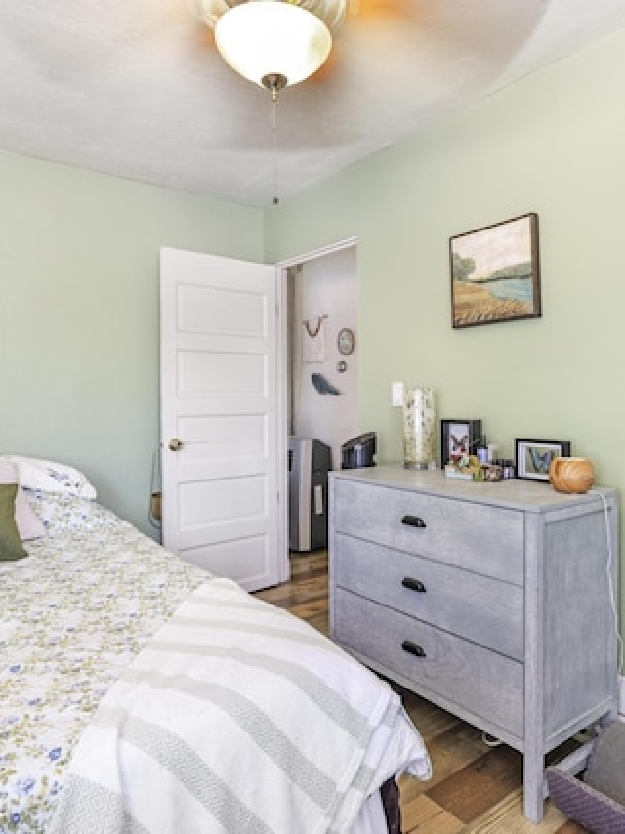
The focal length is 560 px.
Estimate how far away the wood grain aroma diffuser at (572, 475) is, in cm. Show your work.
Edges: (549, 475), (595, 476)
Real size ≈ 15.1 cm
Apparent size = √((595 − 549)² + (476 − 475)²) = 46 px
Distance from the camera = focal length × real size / apparent size = 560 × 15.1 / 46 = 183.8 cm
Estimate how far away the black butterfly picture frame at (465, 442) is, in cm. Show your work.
Edges: (444, 418), (444, 466)
Real size ≈ 19.7 cm
Apparent size = 466 − 418 = 48 px
Distance from the camera = focal length × real size / apparent size = 560 × 19.7 / 48 = 229.8 cm
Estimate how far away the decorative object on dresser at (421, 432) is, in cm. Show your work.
Edges: (419, 387), (420, 469)
Real size ≈ 35.0 cm
Apparent size = √((420 − 419)² + (469 − 387)²) = 82 px
Distance from the camera = focal length × real size / apparent size = 560 × 35.0 / 82 = 239.0 cm
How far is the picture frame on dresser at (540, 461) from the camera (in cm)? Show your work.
Edges: (514, 454), (570, 454)
Real size ≈ 20.8 cm
Apparent size = 570 − 514 = 56 px
Distance from the camera = focal length × real size / apparent size = 560 × 20.8 / 56 = 208.0 cm
